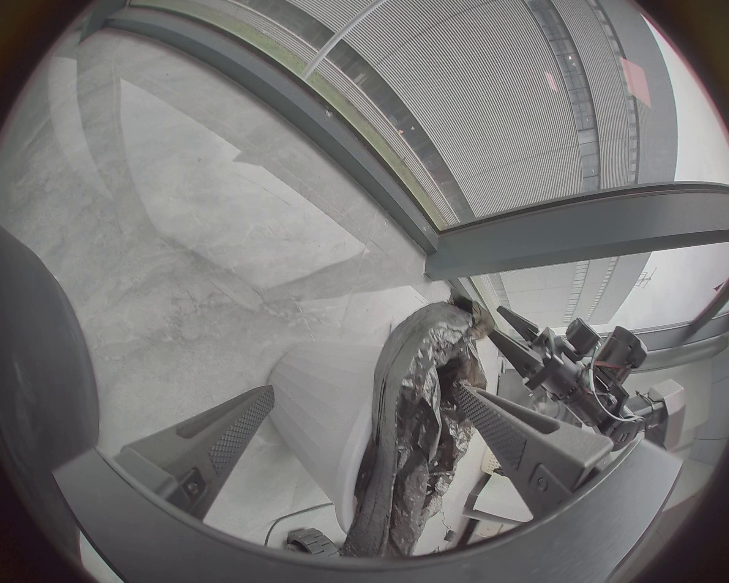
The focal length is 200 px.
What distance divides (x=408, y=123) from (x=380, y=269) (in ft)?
1.200

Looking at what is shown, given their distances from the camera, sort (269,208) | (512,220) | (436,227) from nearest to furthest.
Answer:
(269,208)
(512,220)
(436,227)

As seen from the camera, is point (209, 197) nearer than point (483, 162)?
Yes

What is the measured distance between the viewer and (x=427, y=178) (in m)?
0.493

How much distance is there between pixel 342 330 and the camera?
0.400 metres

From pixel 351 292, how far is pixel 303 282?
0.377 ft

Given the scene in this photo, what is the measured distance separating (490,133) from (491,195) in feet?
0.613

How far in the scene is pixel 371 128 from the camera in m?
0.396

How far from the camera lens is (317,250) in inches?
14.76

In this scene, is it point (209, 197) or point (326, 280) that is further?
point (326, 280)

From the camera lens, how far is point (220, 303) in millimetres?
248

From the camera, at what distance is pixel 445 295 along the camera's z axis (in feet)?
2.521

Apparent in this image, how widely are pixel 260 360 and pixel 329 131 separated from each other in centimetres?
48.0

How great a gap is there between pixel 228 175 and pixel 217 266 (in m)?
0.158

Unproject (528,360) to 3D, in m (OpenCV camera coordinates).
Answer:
(0.180, 0.073, 0.171)

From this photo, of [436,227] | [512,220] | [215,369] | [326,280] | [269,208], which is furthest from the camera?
[436,227]

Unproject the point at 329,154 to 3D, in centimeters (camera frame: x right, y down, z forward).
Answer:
(-8.3, -33.2, 40.9)

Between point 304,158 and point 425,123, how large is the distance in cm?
28.4

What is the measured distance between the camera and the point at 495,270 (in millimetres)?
517

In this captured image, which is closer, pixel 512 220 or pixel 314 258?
pixel 314 258

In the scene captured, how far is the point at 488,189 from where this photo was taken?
0.452 m

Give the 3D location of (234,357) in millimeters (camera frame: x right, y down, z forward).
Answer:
(-193, 96, 253)

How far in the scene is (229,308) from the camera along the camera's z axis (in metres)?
0.256
